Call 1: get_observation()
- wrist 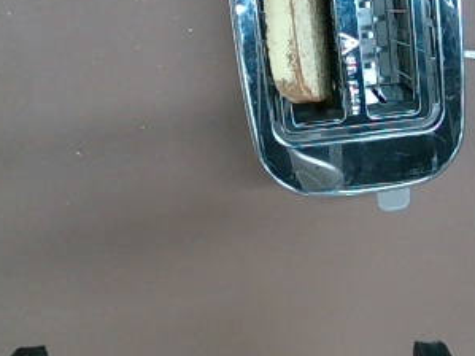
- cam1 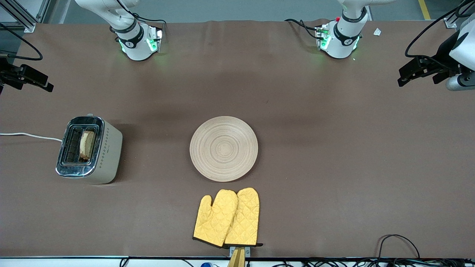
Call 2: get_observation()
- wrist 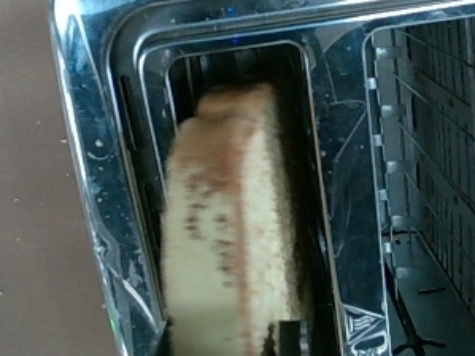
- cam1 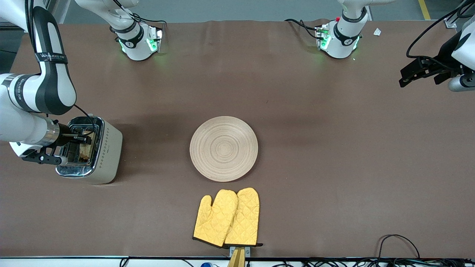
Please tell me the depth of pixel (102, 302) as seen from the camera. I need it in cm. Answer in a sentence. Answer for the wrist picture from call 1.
From where the picture was taken, pixel (102, 302) is about 68.8 cm away.
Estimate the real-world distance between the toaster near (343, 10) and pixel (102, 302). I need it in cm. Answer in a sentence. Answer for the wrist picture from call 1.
From the toaster near (343, 10) to pixel (102, 302) it is 43.4 cm.
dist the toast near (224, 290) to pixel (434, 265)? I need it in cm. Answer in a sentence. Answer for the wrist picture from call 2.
Between the toast near (224, 290) and pixel (434, 265), the distance is 16.0 cm.
